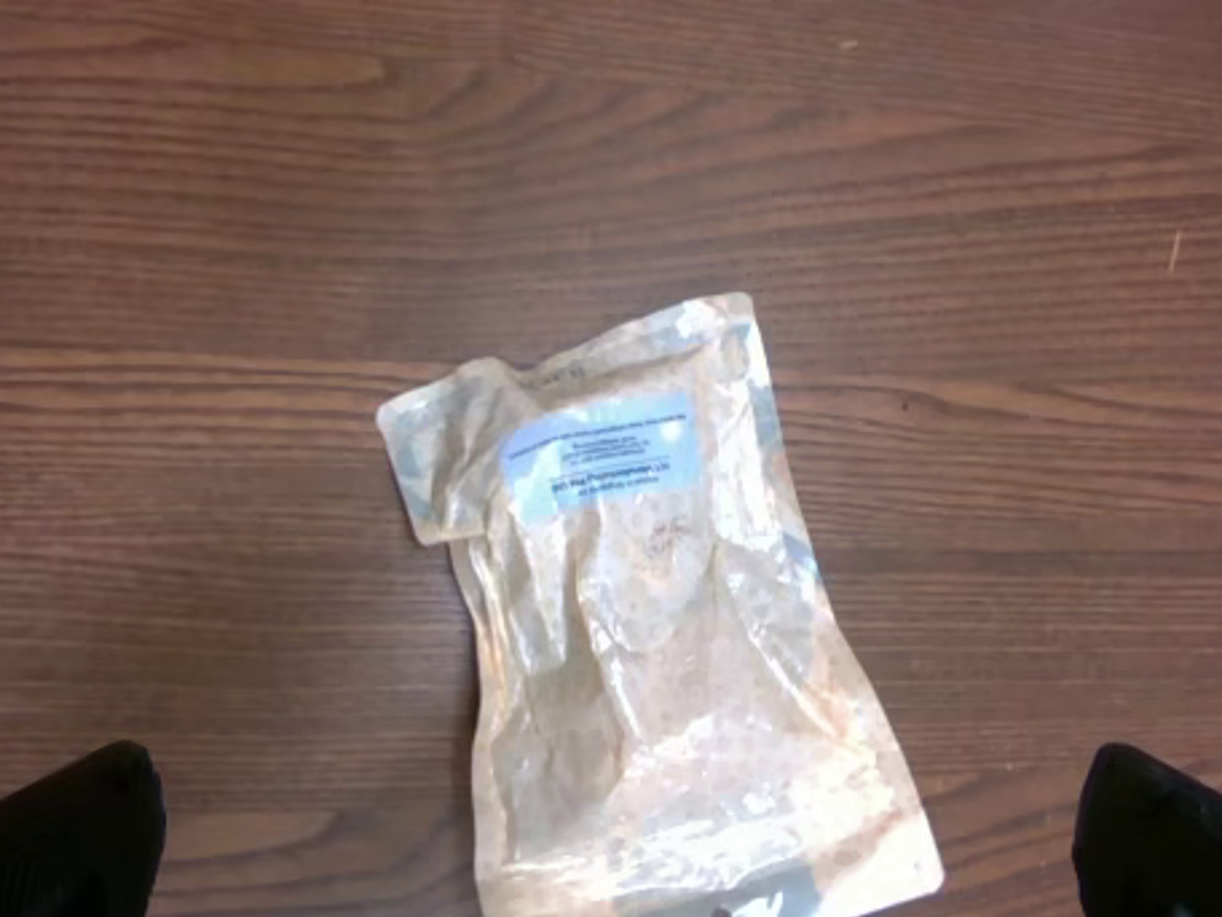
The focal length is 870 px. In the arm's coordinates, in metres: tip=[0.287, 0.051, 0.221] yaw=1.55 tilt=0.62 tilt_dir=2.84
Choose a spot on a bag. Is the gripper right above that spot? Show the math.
Bag: pixel (703, 821)
Going straight down, the gripper lands at: (480, 663)
Offset right in the picture ≈ 0.076 m
Offset up in the picture ≈ -0.052 m
Picture right, in the arm's axes = (cos(yaw), sin(yaw)) = (cos(1.55), sin(1.55)) = (0.021, 1.000)
Picture up, in the arm's axes = (-sin(yaw), cos(yaw)) = (-1.000, 0.021)
Move = offset right · picture right + offset up · picture up = 0.076 · (0.021, 1.000) + (-0.052) · (-1.000, 0.021) = (0.054, 0.075) m
Goal = tip + move = (0.287, 0.051) + (0.054, 0.075) = (0.341, 0.126) m
Distance to move = √(0.054² + 0.075²) = 0.092 m
Lined up (within 0.02 m)? 0.092 ≥ 0.02, so no
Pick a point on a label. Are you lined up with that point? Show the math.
Label: pixel (615, 446)
Going straight down, the gripper lands at: (480, 663)
Offset right in the picture ≈ 0.044 m
Offset up in the picture ≈ 0.076 m
Picture right, in the arm's axes = (cos(yaw), sin(yaw)) = (cos(1.55), sin(1.55)) = (0.021, 1.000)
Picture up, in the arm's axes = (-sin(yaw), cos(yaw)) = (-1.000, 0.021)
Move = offset right · picture right + offset up · picture up = 0.044 · (0.021, 1.000) + 0.076 · (-1.000, 0.021) = (-0.075, 0.046) m
Goal = tip + move = (0.287, 0.051) + (-0.075, 0.046) = (0.212, 0.097) m
Distance to move = √((-0.075)² + 0.046²) = 0.088 m
Lined up (within 0.02 m)? 0.088 ≥ 0.02, so no
